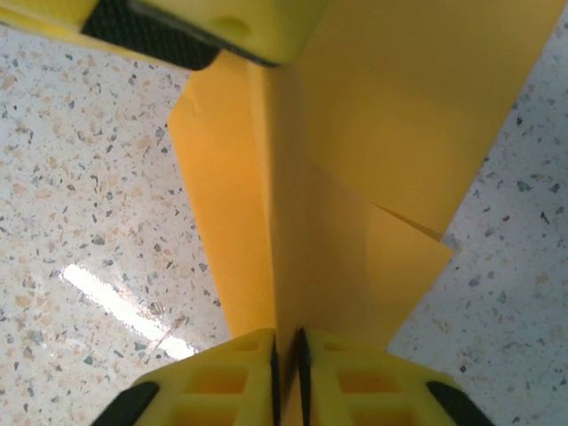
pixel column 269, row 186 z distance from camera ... 11.1cm.
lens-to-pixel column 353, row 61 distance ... 11.4cm.
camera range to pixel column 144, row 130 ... 11.7cm.
